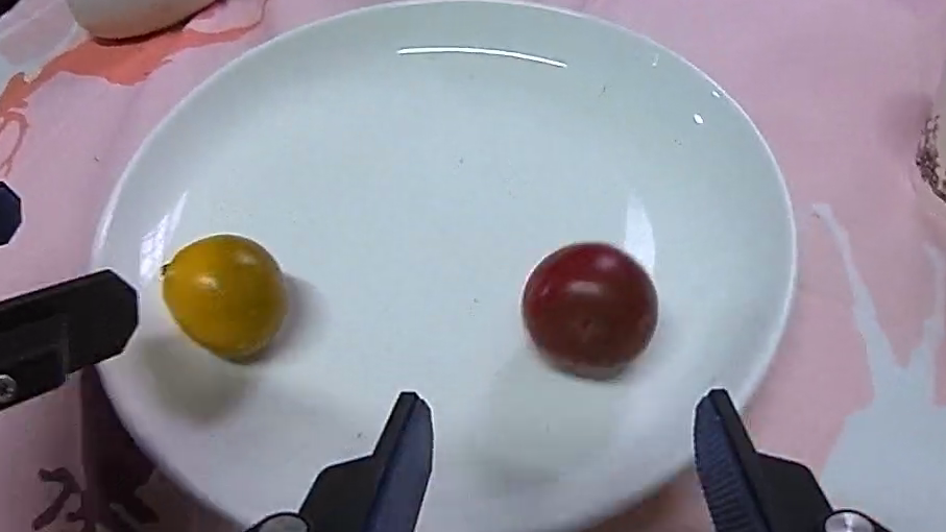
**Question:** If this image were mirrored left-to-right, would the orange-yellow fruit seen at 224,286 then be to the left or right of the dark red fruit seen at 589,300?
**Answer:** Right

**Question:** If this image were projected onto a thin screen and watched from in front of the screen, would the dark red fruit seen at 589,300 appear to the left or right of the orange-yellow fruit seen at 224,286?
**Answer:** Right

